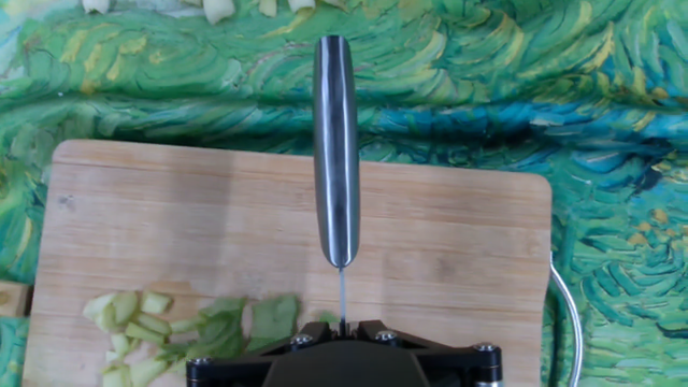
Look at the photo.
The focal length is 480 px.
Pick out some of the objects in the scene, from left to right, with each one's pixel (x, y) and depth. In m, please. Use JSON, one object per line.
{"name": "chopped green vegetable piece", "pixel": [96, 306], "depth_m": 0.315}
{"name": "chopped green vegetable piece", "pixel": [105, 319], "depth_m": 0.314}
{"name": "chopped green vegetable piece", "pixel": [120, 345], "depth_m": 0.313}
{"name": "chopped green vegetable piece", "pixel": [125, 304], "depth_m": 0.317}
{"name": "chopped green vegetable piece", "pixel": [132, 330], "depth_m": 0.314}
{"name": "chopped green vegetable piece", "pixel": [153, 302], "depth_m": 0.318}
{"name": "chopped green vegetable piece", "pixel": [160, 326], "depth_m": 0.314}
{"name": "chopped green vegetable piece", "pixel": [178, 368], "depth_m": 0.311}
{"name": "chopped green vegetable piece", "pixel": [185, 326], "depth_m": 0.315}
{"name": "chopped green vegetable piece", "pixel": [220, 304], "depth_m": 0.319}
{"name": "chopped green vegetable piece", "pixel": [255, 343], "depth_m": 0.313}
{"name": "chopped green vegetable piece", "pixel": [275, 318], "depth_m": 0.317}
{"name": "chopped green vegetable piece", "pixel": [326, 316], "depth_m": 0.322}
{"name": "wooden cutting board", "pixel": [455, 257], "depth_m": 0.331}

